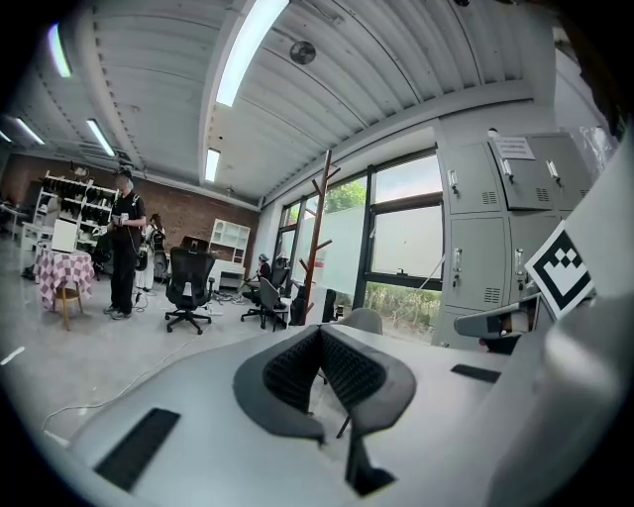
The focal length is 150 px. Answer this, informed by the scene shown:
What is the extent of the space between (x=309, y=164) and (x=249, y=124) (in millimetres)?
1203

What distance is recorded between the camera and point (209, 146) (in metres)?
1.989

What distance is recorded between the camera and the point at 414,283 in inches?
50.74

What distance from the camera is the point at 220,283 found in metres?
3.474

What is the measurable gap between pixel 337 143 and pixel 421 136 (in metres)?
1.175

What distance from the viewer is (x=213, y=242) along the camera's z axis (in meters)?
3.481

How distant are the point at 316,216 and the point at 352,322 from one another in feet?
2.972

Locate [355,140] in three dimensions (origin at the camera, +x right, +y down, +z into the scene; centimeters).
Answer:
(49.5, -149.0, 165.9)

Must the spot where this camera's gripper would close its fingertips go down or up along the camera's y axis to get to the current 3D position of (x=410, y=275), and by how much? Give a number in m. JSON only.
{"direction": "down", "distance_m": 0.172}

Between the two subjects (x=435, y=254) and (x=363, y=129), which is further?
(x=363, y=129)

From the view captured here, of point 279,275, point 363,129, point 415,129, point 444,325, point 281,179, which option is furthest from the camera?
point 281,179

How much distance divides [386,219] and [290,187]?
7.298 ft

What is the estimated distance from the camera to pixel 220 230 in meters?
3.585

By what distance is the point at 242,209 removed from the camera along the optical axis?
4032mm

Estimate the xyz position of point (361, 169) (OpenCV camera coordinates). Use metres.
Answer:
(0.651, -1.247, 2.015)

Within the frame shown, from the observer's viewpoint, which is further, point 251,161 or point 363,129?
point 251,161

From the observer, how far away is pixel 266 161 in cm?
249.3

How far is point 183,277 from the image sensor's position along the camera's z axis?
136.0cm

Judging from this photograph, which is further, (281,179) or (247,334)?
(281,179)

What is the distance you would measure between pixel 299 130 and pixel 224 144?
1.385 metres

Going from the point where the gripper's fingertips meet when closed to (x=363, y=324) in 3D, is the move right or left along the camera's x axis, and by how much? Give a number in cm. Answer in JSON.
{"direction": "right", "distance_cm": 35.2}

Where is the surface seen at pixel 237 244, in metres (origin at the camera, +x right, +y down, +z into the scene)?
(-2.238, -0.254, 3.878)

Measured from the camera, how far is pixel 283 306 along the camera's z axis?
196.6 cm

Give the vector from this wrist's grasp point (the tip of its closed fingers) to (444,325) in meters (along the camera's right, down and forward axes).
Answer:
(0.591, 0.288, 0.429)

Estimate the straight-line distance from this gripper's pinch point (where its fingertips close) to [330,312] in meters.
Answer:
1.896

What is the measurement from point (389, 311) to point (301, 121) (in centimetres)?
256.1

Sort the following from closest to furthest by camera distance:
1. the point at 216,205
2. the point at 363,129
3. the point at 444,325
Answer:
the point at 444,325, the point at 363,129, the point at 216,205
